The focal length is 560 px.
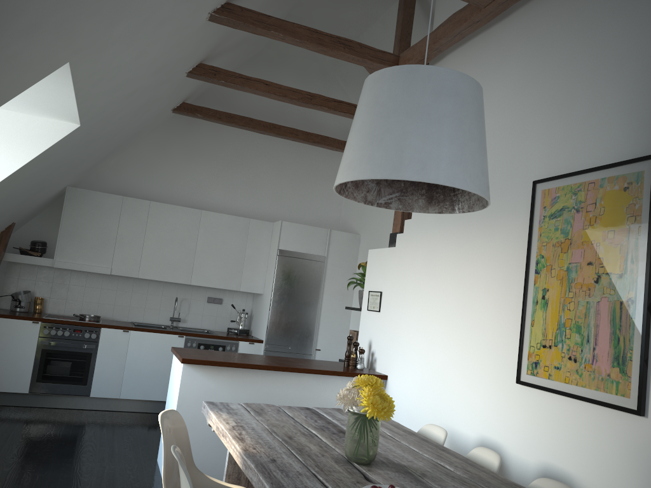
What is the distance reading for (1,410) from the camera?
5525mm

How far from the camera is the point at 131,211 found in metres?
6.49

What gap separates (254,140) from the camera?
7.54 m

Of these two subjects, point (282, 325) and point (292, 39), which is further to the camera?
point (282, 325)

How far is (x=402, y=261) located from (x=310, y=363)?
117 cm

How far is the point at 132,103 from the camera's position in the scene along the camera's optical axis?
5076 millimetres

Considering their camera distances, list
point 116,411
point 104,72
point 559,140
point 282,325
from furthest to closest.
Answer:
1. point 282,325
2. point 116,411
3. point 104,72
4. point 559,140

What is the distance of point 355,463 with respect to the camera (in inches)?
93.9

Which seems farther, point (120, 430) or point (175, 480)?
point (120, 430)

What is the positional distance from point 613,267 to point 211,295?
17.6ft

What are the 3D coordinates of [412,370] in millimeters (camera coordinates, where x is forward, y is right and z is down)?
(4320, 665, 967)

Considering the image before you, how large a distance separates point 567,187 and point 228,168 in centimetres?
508

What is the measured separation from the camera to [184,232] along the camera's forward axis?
6689mm

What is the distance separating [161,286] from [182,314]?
1.43 feet

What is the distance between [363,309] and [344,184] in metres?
2.77

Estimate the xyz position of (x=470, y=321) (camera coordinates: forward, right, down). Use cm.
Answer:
(374, 96, 52)

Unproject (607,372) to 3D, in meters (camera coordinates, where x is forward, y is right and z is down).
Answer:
(2.65, 1.33, 0.60)

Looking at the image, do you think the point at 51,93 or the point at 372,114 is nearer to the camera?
the point at 372,114

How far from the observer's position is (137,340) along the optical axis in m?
6.17

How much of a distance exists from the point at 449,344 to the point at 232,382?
5.35 feet

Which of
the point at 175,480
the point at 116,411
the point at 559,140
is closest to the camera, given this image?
the point at 175,480

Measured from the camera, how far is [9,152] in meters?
4.28

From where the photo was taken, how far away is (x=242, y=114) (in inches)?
295
